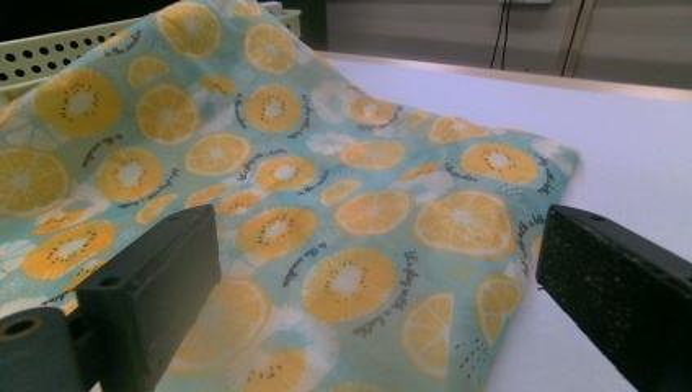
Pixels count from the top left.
point x=377, y=204 depth: 22.1 centimetres
distance camera to point x=227, y=185: 25.6 centimetres
point x=23, y=120 depth value: 23.0 centimetres
camera depth of point x=381, y=299: 16.6 centimetres
point x=527, y=152 depth value: 24.0 centimetres
